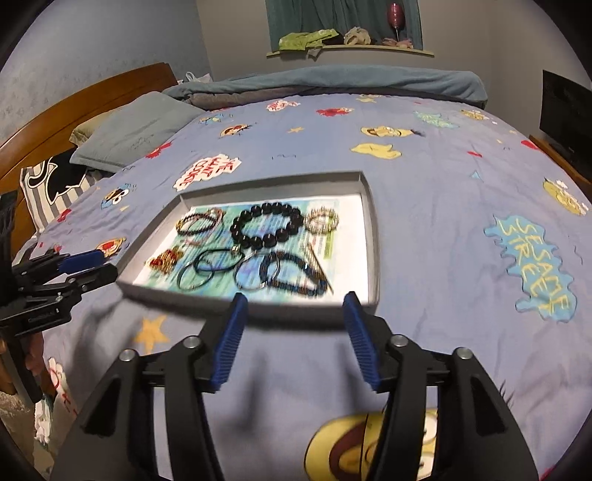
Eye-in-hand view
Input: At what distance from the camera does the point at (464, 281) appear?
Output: 16.8 centimeters
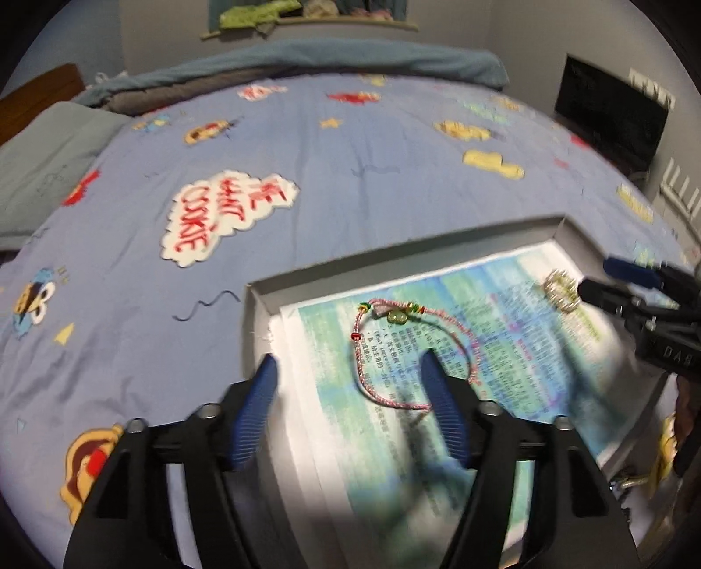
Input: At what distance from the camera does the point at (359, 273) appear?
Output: 17.9 centimeters
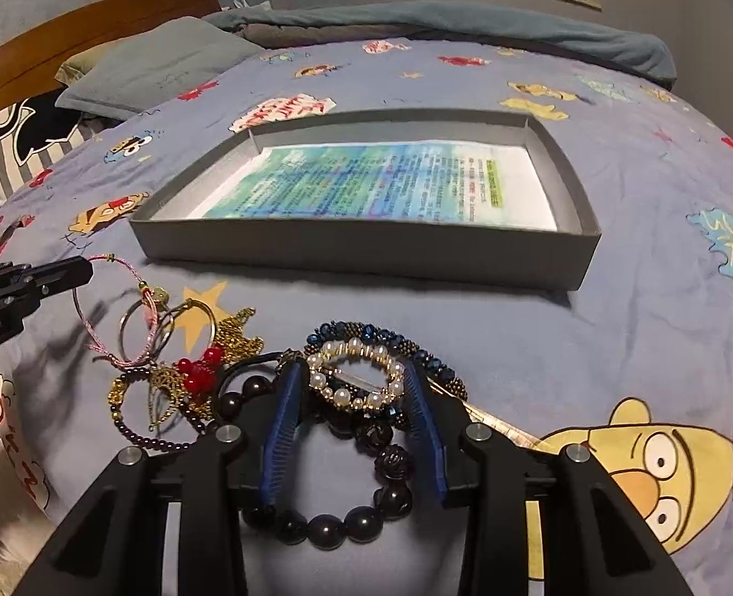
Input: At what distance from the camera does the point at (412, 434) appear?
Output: 12.5 centimeters
